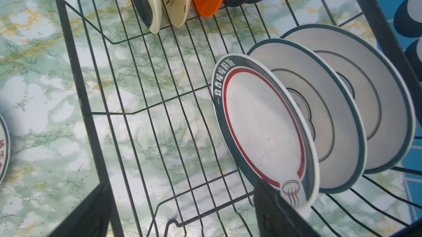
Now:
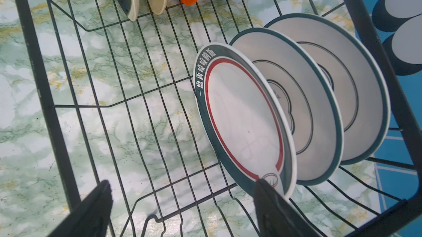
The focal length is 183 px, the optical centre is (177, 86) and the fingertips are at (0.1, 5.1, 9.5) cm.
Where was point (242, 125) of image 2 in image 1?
[261, 132]
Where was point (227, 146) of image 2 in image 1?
[246, 153]
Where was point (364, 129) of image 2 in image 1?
[388, 137]
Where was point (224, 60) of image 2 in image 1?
[243, 70]
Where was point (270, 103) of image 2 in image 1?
[290, 111]
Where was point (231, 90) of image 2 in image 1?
[250, 98]
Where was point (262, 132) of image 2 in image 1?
[282, 140]
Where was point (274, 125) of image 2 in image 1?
[295, 132]
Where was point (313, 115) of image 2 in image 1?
[334, 123]
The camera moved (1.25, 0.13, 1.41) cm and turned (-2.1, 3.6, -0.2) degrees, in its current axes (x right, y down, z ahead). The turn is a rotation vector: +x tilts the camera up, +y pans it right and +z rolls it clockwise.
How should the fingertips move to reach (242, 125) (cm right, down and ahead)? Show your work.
In image 1: (261, 132)
Lens distortion: small
With the camera's turn undone = (261, 132) rotated by (2.1, -3.6, 0.2) degrees = (247, 124)
Disparity in x = 247 − 242 = 5 px, too small to triangulate
Depth by eye ≈ 21.5 cm
Right of the camera ≈ 7.6 cm
Down from the camera ≈ 4.3 cm
Offset = (right, down, depth) − fingertips = (7.6, 4.3, 21.5) − (0.1, 5.1, 9.5) = (7.5, -0.8, 12.0) cm
Is that point where the fingertips would close? no
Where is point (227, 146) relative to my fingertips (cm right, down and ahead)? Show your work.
In image 1: (246, 153)
Lens distortion: small
With the camera's turn undone = (246, 153) rotated by (2.1, -3.6, 0.2) degrees = (232, 144)
Disparity in x = 232 − 227 = 5 px, too small to triangulate
Depth by eye ≈ 24.4 cm
Right of the camera ≈ 6.6 cm
Down from the camera ≈ 7.5 cm
Offset = (right, down, depth) − fingertips = (6.6, 7.5, 24.4) − (0.1, 5.1, 9.5) = (6.5, 2.4, 14.9) cm
Is that point where the fingertips would close? no
